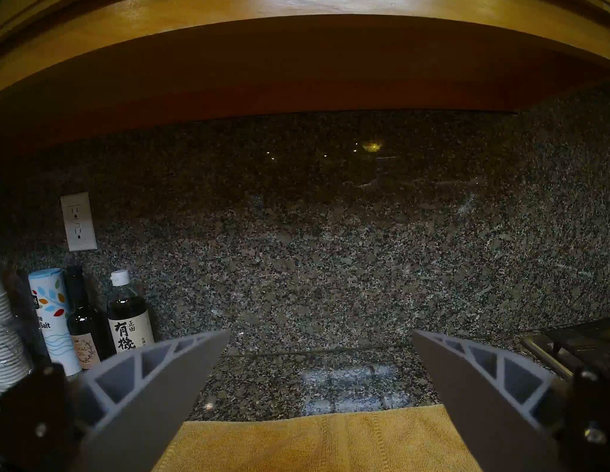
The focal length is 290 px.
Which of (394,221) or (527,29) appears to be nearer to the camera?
(527,29)

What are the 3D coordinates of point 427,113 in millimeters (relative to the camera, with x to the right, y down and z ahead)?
(217, -223, 497)

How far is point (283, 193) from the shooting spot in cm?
51.8

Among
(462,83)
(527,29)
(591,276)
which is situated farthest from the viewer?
(591,276)

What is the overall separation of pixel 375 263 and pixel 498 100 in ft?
1.198

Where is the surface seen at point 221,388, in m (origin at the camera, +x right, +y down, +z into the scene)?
(-0.144, 0.258, 0.460)

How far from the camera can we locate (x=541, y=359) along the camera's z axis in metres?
0.438

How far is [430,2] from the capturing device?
219 millimetres

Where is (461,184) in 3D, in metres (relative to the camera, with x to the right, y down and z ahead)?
(0.291, -0.099, 0.513)

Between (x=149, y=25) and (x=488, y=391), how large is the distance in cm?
32.8

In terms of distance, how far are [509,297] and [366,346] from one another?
31.9 cm

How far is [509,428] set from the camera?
0.056 m

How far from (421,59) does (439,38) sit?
5.6 centimetres

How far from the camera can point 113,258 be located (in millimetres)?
533

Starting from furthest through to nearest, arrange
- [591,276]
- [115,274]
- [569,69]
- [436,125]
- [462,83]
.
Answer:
[591,276]
[436,125]
[115,274]
[462,83]
[569,69]

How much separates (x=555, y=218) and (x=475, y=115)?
0.275 meters

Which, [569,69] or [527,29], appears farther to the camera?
[569,69]

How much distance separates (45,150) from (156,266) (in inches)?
13.10

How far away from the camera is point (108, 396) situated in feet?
0.212

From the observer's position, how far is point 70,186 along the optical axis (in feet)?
1.690

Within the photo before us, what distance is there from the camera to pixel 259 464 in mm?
301

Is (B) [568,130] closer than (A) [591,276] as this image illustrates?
Yes

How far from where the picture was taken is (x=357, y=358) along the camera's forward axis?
52.4 cm
